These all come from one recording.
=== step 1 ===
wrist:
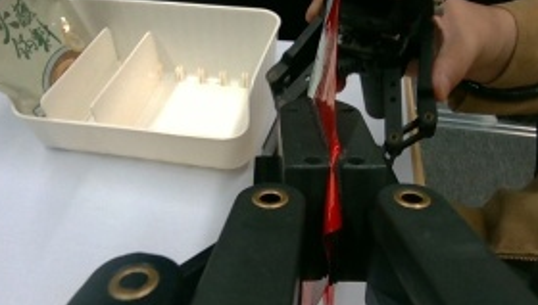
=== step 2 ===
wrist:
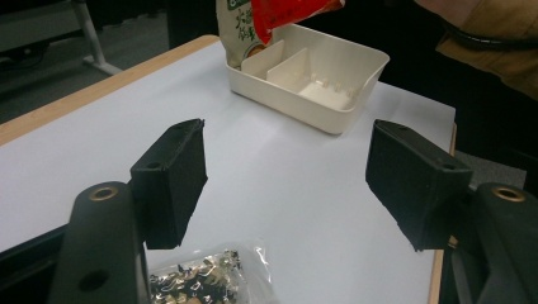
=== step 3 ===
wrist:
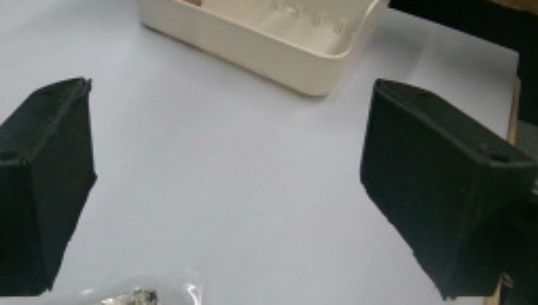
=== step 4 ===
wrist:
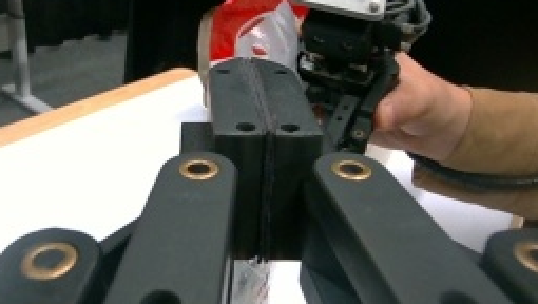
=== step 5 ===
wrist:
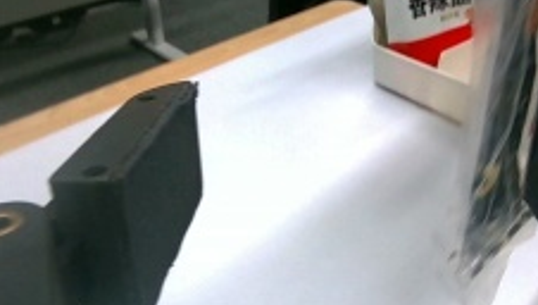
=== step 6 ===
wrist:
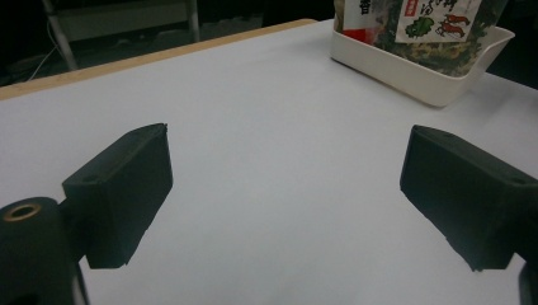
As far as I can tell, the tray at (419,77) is 0.386 m from the camera.
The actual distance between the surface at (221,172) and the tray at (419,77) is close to 0.310 m.
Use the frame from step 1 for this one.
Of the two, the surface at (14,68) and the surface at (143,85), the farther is the surface at (143,85).
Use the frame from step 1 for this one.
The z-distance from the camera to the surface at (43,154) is 0.413 m.
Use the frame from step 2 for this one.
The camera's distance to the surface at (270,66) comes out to 0.505 m.
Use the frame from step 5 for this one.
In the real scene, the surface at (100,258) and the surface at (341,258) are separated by 0.296 m, point to point.
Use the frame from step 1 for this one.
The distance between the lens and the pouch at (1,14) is 0.363 m.
